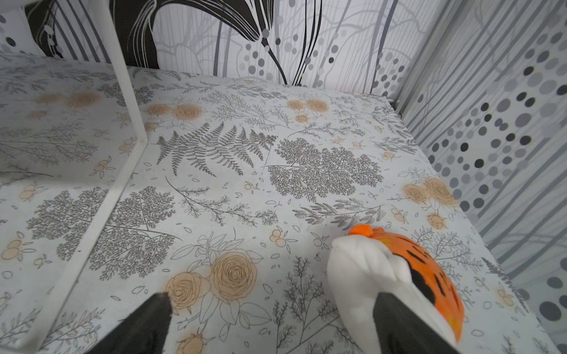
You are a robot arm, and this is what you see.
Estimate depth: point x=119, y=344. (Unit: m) 0.064 meters
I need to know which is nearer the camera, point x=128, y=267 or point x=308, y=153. point x=128, y=267
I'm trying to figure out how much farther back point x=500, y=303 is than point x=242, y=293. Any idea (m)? 0.034 meters
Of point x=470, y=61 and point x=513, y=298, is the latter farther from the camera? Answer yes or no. no
